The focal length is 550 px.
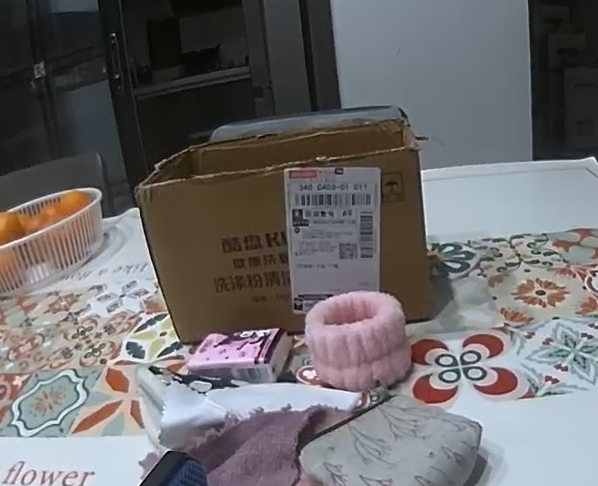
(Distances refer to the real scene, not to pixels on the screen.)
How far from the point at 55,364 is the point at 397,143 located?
0.41 meters

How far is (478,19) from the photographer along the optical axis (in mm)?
1506

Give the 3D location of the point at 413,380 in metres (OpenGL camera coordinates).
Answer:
(0.083, -0.101, -0.394)

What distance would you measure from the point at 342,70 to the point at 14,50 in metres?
1.27

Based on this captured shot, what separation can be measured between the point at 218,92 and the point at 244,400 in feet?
11.39

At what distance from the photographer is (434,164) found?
169.6cm

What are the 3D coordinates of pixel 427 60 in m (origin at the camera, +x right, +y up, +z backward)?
(0.365, 0.554, -1.576)

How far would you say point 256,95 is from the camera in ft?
6.37

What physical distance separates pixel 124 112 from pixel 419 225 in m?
1.65

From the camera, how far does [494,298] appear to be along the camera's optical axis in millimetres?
480

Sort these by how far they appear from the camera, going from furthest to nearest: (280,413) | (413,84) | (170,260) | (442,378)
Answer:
1. (413,84)
2. (170,260)
3. (442,378)
4. (280,413)

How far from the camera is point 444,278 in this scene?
0.53 m

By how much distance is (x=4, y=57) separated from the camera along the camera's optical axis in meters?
1.85

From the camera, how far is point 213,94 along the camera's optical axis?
11.853 ft

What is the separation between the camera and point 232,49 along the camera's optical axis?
3.79m

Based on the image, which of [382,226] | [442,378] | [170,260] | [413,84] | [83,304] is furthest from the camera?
[413,84]

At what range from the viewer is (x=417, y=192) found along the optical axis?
421mm

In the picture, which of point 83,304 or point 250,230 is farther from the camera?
point 83,304

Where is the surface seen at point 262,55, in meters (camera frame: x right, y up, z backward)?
(-0.149, 0.650, -1.865)

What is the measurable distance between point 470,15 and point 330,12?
0.42 meters

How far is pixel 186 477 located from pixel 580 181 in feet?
2.56

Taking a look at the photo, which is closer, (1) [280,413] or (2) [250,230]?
(1) [280,413]
